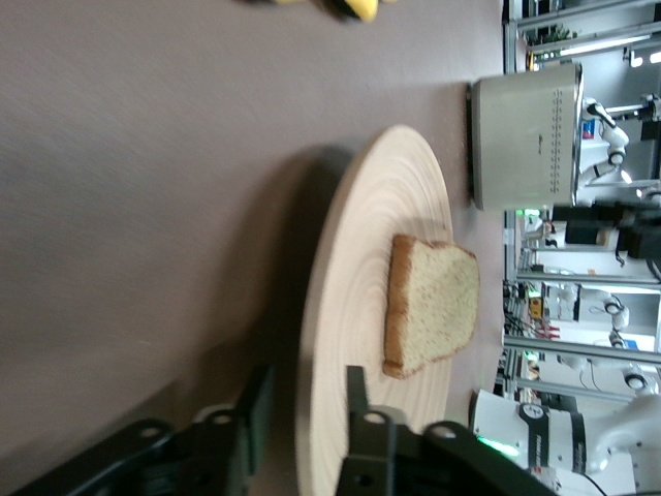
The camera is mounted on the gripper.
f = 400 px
Prompt: What's the left-right and up-down distance between where the gripper is pointing and the bread? Roughly is fine. Answer in a sentence.
Response: For a straight-on approach to the bread, shift the end effector 98 mm right and 26 mm up.

Prompt: how far is the bread in front of gripper along the direction its pointing
Roughly is fine. Answer in a sentence.
Response: The axial distance from the jaws to the bread is 185 mm.

